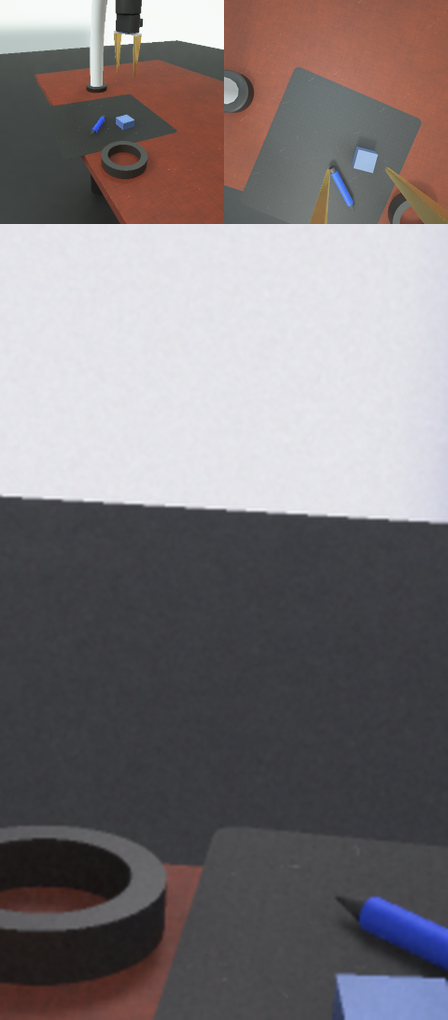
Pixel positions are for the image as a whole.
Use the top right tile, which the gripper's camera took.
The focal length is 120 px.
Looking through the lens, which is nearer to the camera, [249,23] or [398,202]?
[398,202]

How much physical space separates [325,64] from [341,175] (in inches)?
9.97

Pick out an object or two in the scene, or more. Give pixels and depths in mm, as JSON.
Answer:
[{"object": "marker", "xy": [341, 187], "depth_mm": 251}, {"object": "block", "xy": [364, 160], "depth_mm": 244}]

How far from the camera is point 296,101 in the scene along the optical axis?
0.269m

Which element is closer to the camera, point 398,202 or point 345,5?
point 398,202

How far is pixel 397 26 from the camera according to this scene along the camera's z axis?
27.2 cm

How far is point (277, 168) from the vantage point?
10.51 inches

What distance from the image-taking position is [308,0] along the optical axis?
273 millimetres

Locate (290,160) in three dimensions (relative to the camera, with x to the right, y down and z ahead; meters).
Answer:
(-0.104, 0.110, 0.267)

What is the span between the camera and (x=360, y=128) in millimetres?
268

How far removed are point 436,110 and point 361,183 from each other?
0.239 m

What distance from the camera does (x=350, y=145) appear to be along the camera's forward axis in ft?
0.878

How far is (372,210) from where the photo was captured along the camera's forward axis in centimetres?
26.5

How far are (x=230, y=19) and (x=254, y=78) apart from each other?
5.38 inches

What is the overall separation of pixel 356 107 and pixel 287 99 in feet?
0.513

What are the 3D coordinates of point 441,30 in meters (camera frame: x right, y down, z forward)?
(0.238, -0.184, 0.271)

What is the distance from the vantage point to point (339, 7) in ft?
0.893
